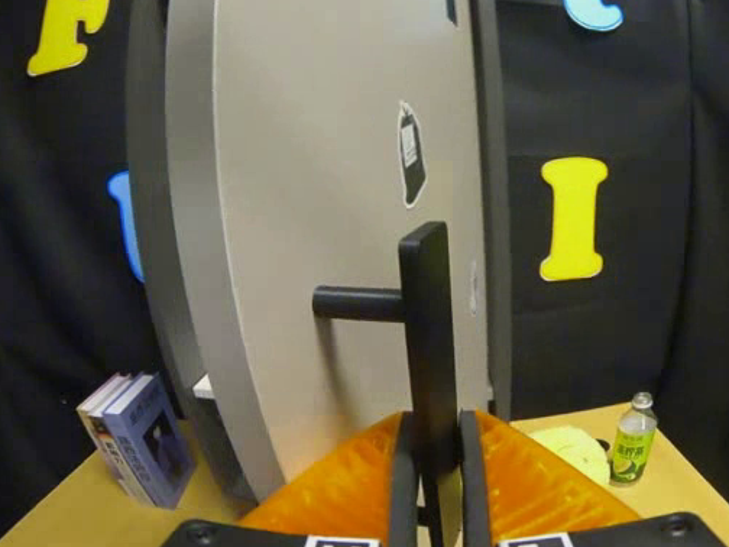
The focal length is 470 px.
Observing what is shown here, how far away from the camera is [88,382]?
90.9cm

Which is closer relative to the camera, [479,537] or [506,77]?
[479,537]

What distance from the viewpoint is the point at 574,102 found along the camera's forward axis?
0.83m

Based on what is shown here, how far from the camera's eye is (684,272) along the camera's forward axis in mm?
925

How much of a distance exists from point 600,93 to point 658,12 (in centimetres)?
30.8

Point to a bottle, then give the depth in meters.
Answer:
[634,439], 0.552 meters

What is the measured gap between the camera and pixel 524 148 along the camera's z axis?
2.809 feet

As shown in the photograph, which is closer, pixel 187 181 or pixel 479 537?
pixel 479 537

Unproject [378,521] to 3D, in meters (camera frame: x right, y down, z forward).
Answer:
(0.000, 0.062, 0.090)

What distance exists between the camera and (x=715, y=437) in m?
0.85

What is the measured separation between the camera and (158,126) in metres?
0.47

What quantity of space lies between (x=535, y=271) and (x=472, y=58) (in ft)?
2.22

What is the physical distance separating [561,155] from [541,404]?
0.65 meters

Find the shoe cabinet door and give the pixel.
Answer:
(314, 107)

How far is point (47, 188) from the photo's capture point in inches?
32.54

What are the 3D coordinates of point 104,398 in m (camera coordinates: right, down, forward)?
(-0.385, 0.219, 0.601)

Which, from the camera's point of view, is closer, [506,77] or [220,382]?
[220,382]

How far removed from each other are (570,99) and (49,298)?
3.922 ft

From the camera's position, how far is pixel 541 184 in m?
0.88
